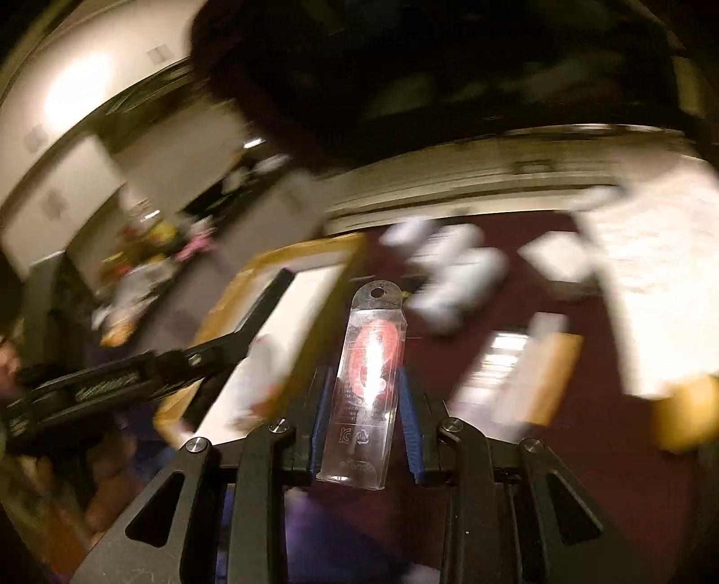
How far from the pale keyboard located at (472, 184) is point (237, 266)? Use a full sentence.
A straight line from point (237, 266) to the pale keyboard located at (472, 184) would be 97.2 cm long.
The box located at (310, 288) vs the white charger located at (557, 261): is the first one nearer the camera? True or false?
False.
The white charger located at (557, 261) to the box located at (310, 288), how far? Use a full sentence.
The straight-line distance between the white charger located at (557, 261) and the box located at (310, 288) is 27.7 cm.
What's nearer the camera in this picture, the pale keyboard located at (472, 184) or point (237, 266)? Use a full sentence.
Comparing how far the pale keyboard located at (472, 184) and point (237, 266) are from the camera, the nearer is the pale keyboard located at (472, 184).
